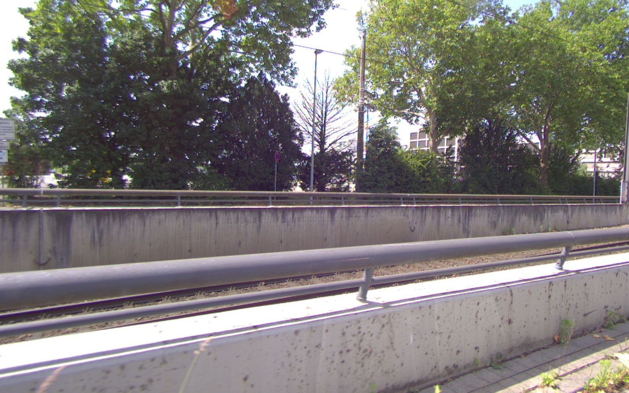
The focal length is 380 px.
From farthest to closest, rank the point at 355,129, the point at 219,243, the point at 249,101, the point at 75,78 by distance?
the point at 355,129
the point at 249,101
the point at 75,78
the point at 219,243

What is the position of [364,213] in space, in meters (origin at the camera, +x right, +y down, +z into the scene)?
(1.60, 0.52, 11.89)

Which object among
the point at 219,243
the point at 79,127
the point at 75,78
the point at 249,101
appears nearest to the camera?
the point at 219,243

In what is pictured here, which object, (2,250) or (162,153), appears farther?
(162,153)

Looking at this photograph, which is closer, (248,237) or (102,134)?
(248,237)

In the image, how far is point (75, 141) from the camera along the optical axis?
17564 mm

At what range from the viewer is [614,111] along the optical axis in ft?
96.7

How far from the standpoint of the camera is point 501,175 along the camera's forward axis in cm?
3226

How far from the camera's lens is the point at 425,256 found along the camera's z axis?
11243 millimetres

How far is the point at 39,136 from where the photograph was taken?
57.2 ft

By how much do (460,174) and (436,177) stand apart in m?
3.73

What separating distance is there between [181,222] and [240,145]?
1231 cm

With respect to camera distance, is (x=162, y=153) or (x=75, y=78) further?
(x=162, y=153)

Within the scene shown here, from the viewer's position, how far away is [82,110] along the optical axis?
17.0 m

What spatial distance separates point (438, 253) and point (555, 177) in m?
31.2

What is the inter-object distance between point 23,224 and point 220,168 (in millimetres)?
15225

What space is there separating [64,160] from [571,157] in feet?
132

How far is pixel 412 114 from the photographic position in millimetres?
34405

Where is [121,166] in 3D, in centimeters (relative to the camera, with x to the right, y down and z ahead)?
(-978, -148, 1961)

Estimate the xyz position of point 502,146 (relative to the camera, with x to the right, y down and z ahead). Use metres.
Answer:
(15.79, -4.04, 30.72)

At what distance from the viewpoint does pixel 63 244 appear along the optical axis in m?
8.30

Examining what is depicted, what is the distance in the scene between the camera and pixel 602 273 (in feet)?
12.4

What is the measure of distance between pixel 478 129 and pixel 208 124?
76.8ft
